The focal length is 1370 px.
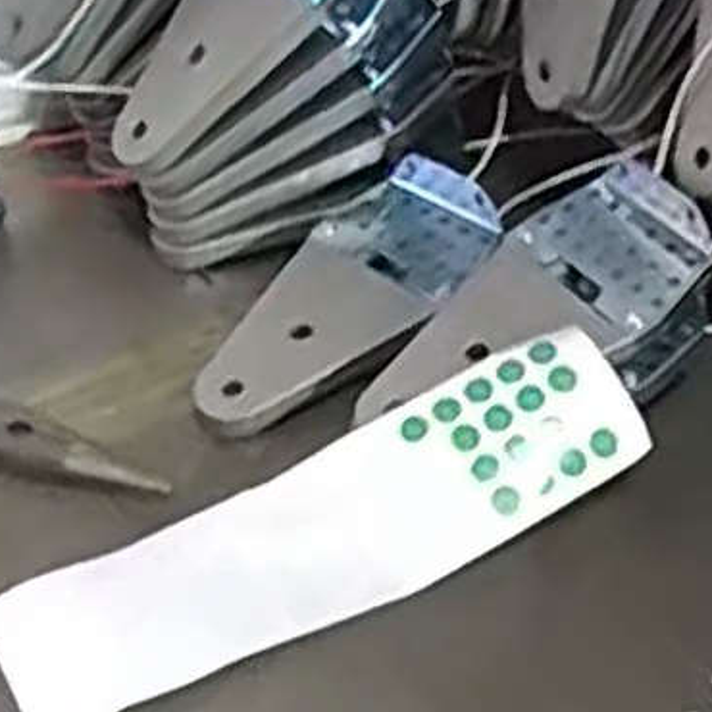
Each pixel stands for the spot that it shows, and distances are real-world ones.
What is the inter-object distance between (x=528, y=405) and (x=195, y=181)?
0.173 meters

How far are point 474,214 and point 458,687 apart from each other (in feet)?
0.680

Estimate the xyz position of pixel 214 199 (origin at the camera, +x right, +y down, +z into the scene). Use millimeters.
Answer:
(-58, -64, 563)

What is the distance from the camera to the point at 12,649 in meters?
0.427

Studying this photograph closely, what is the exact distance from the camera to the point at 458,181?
1.823 ft

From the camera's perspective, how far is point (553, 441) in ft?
1.523

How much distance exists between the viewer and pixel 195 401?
50.9 cm

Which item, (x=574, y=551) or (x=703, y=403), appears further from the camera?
(x=703, y=403)

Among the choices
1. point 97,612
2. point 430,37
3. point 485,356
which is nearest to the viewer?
point 97,612

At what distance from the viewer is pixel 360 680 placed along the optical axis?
42.4 cm

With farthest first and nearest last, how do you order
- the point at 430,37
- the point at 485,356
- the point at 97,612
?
the point at 430,37, the point at 485,356, the point at 97,612

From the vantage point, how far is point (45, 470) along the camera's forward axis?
472mm

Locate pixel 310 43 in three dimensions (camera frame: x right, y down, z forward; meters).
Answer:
(-0.017, -0.118, 0.524)

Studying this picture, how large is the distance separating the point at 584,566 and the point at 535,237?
131 millimetres

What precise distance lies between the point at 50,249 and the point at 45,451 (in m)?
0.140

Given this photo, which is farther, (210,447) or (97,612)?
(210,447)

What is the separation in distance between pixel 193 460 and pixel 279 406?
3.8cm

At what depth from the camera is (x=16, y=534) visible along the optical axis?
457 mm

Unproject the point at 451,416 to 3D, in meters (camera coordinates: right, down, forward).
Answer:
(0.033, 0.021, 0.469)

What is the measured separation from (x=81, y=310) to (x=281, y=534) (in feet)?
0.518

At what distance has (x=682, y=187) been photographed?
1.666 ft

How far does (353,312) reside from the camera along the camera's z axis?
0.523 m

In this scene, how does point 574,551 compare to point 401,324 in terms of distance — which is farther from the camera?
point 401,324
